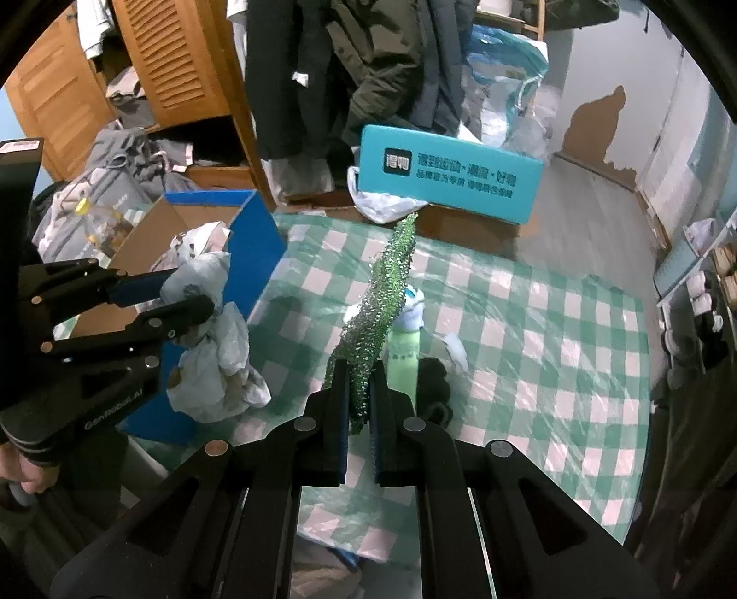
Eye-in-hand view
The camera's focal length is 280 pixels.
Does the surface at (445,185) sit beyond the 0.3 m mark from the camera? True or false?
True
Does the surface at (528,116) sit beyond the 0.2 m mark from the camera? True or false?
True
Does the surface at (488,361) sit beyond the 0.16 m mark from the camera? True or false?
True
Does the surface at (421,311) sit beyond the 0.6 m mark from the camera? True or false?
False
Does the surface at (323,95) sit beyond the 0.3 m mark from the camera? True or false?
True
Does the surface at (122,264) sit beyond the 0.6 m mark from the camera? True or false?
False
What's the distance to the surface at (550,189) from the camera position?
Approximately 1.00 m
